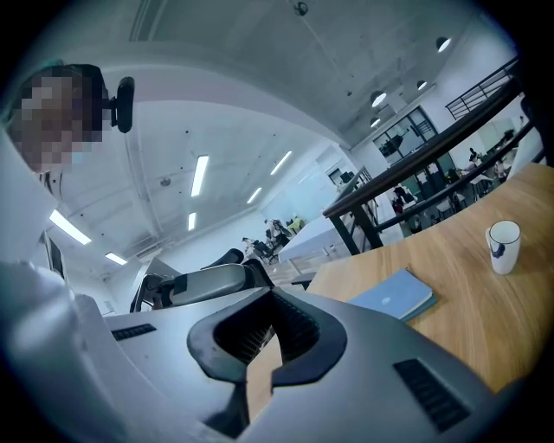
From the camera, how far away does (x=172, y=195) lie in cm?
321.6

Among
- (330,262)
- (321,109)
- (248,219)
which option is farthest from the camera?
(248,219)

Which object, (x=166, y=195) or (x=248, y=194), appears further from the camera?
(x=248, y=194)

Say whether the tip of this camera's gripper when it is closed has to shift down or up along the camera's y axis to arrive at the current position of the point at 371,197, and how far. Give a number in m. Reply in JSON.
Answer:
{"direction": "up", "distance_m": 0.175}

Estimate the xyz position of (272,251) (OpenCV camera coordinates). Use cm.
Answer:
(-11.1, 103.6, 454.4)

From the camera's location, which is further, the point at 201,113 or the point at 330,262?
the point at 201,113

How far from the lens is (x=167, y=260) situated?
3935 mm

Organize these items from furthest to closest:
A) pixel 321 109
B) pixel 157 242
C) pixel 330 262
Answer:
pixel 157 242 > pixel 321 109 > pixel 330 262

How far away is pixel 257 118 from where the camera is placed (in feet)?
9.376

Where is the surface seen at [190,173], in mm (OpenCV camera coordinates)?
(-2298, -1311, 3043)

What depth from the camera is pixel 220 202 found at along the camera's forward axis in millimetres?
5346

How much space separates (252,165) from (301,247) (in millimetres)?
4038

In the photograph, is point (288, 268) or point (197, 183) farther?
point (288, 268)

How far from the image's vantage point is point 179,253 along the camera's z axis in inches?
167.42

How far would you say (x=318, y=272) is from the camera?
2.270 ft

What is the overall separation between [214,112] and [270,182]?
3.793 metres

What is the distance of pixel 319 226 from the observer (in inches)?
65.51

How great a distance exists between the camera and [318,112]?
2870 millimetres

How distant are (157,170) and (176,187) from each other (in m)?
0.836

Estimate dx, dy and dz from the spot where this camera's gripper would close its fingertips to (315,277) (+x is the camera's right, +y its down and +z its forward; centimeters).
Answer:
(22.6, 24.9, 56.0)

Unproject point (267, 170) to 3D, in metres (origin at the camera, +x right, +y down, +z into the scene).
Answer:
(-0.351, -2.198, 5.286)

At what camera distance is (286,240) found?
4307 mm

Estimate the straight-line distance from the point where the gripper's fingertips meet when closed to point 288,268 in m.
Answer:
3.313

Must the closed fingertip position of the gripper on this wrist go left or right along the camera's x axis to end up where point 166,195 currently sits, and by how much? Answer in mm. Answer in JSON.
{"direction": "left", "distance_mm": 3066}

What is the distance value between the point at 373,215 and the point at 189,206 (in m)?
5.140

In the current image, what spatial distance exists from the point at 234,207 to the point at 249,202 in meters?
0.788

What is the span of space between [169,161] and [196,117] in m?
1.163
